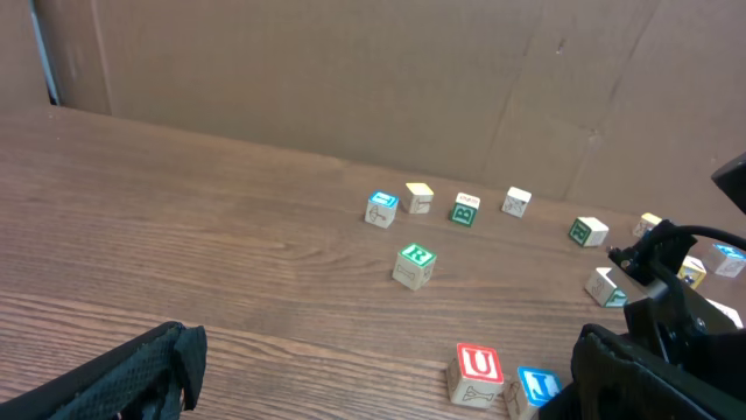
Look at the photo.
Suppose the image is mirrored top-to-bottom; is the blue-lettered cube located at (381,202) then positioned higher in it than the pale cube located at (474,372)? No.
If the picture were flipped upside down, would the pale cube located at (474,372) be above the blue-lettered cube located at (381,202)? Yes.
If a ripple spread out evenly in all directions from the camera, which object would it pass first, the blue-lettered cube located at (381,202) or the pale cube located at (474,372)? The pale cube.
